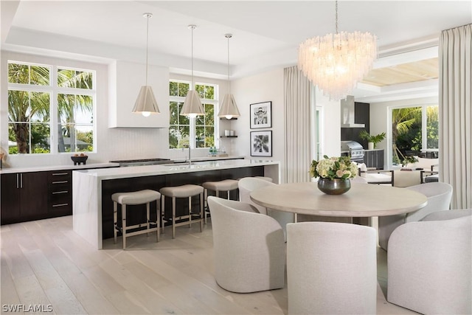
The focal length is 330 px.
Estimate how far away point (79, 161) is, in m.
5.680
